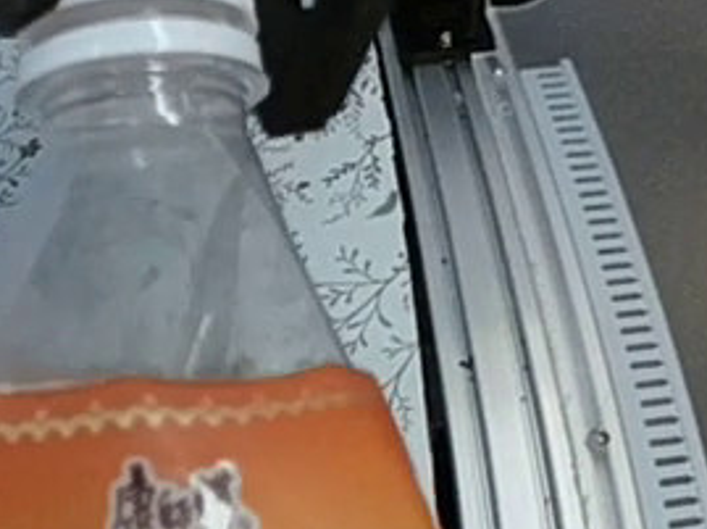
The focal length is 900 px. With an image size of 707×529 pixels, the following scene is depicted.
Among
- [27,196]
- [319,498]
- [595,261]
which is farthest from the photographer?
[595,261]

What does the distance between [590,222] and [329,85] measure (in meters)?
0.412

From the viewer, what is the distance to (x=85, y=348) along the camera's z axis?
0.069 meters

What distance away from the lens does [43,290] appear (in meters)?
0.074

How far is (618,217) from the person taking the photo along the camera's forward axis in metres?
0.521

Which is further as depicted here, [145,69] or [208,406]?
[145,69]

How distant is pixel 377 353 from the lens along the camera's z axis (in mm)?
480

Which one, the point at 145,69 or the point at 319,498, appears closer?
the point at 319,498

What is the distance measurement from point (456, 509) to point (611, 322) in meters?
0.136

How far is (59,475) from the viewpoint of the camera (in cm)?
5.9

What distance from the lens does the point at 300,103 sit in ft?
0.444

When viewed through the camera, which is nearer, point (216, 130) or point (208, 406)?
point (208, 406)

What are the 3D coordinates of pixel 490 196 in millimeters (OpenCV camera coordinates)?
(83, -42, 541)

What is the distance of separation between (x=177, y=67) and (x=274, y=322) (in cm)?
3.6

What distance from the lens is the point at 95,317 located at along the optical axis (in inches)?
2.83

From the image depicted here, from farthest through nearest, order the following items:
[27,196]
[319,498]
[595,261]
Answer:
[595,261]
[27,196]
[319,498]

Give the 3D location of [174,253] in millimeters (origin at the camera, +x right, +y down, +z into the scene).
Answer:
(-16, -1, 79)

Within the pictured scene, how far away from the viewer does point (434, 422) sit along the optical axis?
18.17 inches

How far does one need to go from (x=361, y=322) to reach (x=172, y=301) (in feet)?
1.383

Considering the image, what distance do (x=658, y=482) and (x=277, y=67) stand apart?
13.77 inches

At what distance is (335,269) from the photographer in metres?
0.520

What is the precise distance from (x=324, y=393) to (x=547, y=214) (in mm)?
472

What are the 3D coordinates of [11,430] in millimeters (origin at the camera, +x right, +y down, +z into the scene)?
(-25, 12, 62)
